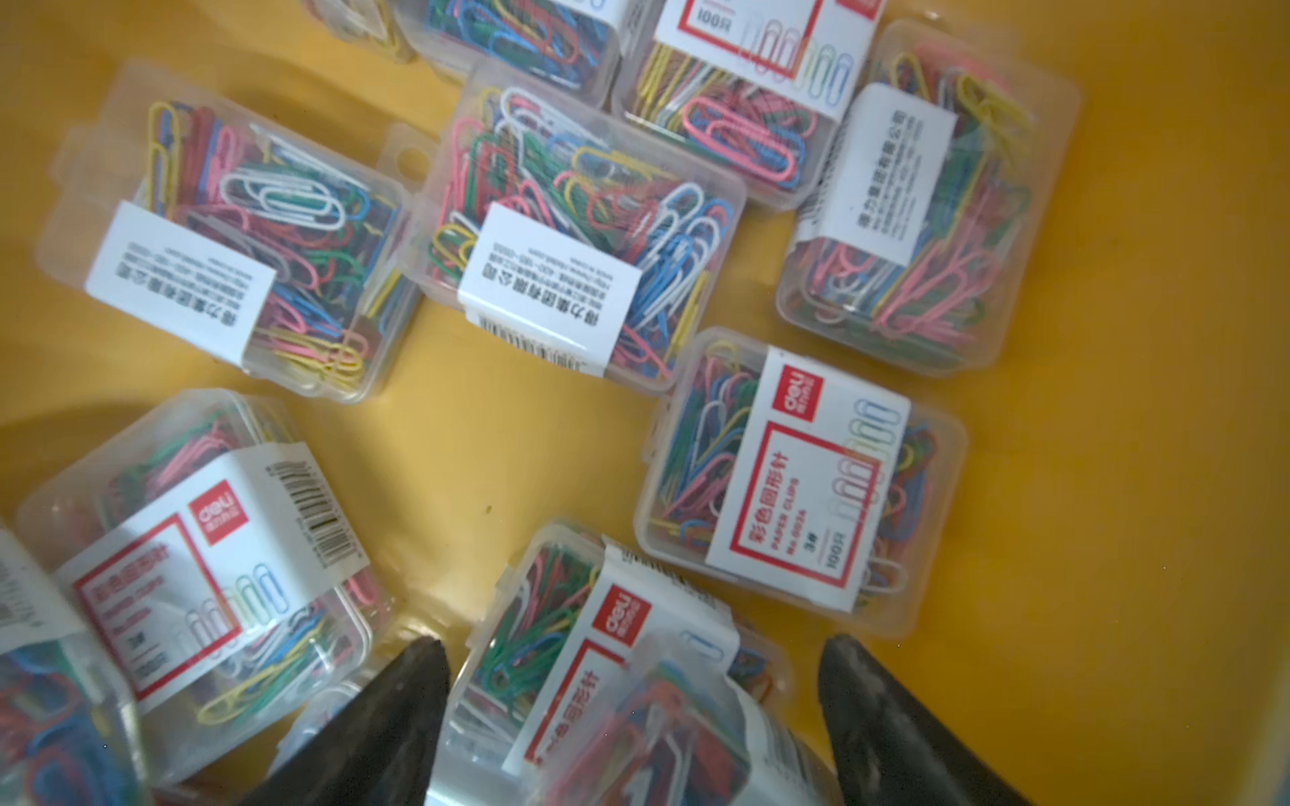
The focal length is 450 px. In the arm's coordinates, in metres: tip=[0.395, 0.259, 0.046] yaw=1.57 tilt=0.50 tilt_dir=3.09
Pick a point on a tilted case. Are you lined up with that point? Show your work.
Tilted case: pixel (621, 614)
Spot straight below the gripper: (634, 656)
Offset right in the image ~ -0.003 m
Offset up in the image ~ 0.008 m
Image right, in the arm's axes = (cos(yaw), sin(yaw)) = (cos(1.57), sin(1.57)) = (0.001, 1.000)
Image up, in the arm's axes = (-sin(yaw), cos(yaw)) = (-1.000, 0.001)
Move = offset right * image right + offset up * image up = -0.003 * (0.001, 1.000) + 0.008 * (-1.000, 0.001) = (-0.008, -0.003) m
New position = tip + move = (0.395, 0.259) + (-0.008, -0.003) = (0.387, 0.256) m
Length of the move = sqrt((-0.008)**2 + (-0.003)**2) = 0.009 m
Lined up (within 0.02 m)? 0.009 < 0.02, so yes
